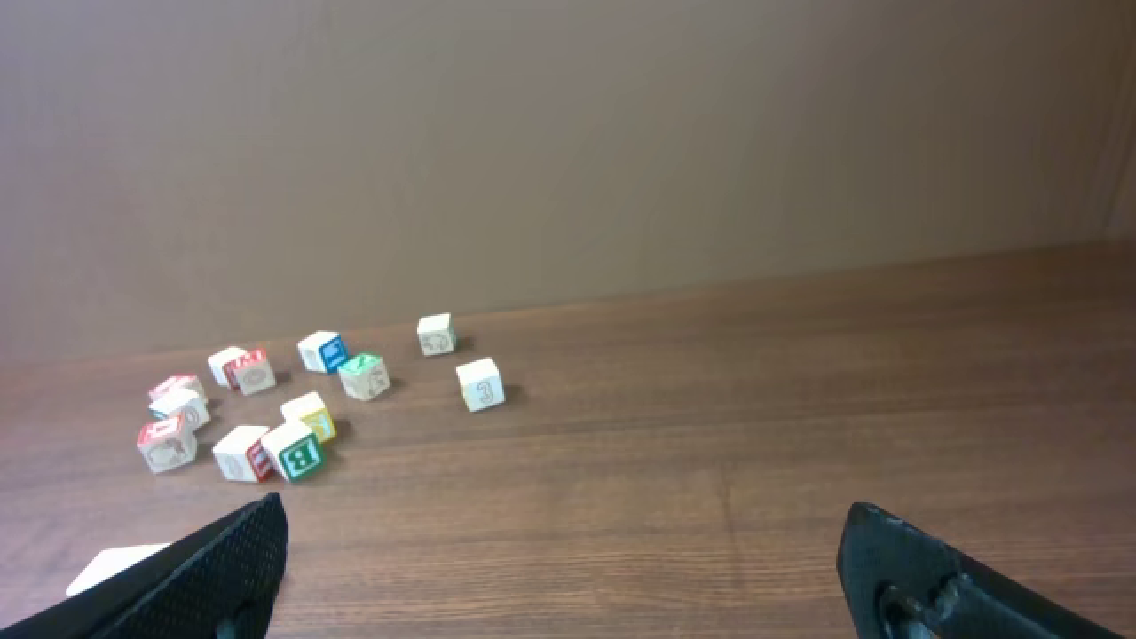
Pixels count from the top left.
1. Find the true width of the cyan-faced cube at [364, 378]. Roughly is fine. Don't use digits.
Forty millimetres.
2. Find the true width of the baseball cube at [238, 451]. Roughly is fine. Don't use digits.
Thirty-eight millimetres.
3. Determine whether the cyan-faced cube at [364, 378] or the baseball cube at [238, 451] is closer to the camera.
The baseball cube.
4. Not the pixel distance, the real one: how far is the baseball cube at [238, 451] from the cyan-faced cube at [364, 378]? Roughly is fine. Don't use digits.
One hundred twenty millimetres.
